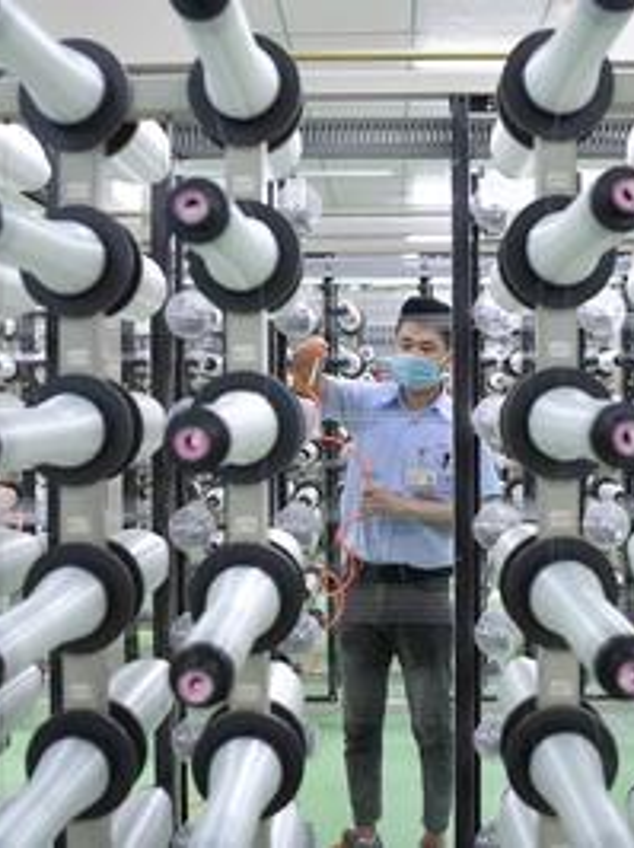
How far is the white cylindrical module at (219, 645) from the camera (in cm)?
115.1
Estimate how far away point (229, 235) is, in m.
1.09
